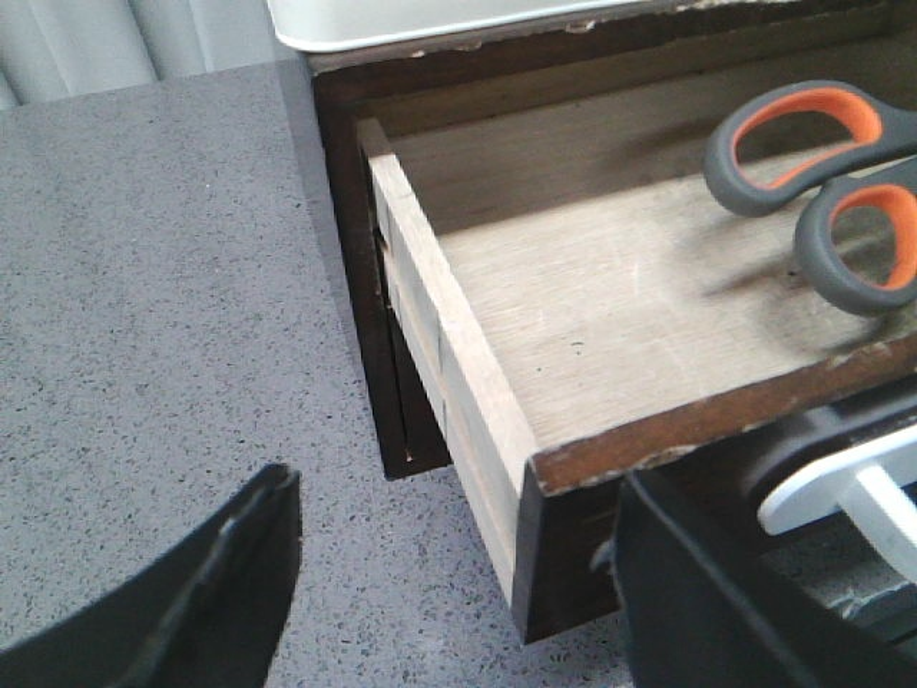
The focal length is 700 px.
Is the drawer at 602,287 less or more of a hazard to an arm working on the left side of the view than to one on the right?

less

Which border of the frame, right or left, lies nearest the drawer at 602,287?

right

